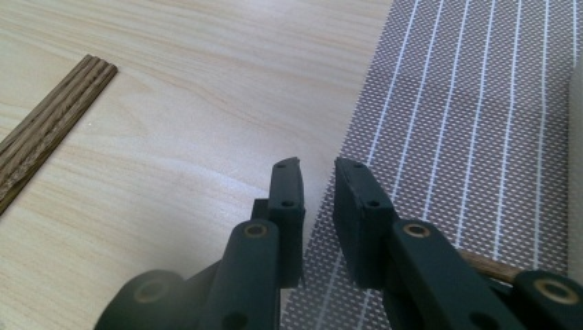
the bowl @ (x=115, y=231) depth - no bowl visible
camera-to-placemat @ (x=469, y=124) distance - 12.7 cm
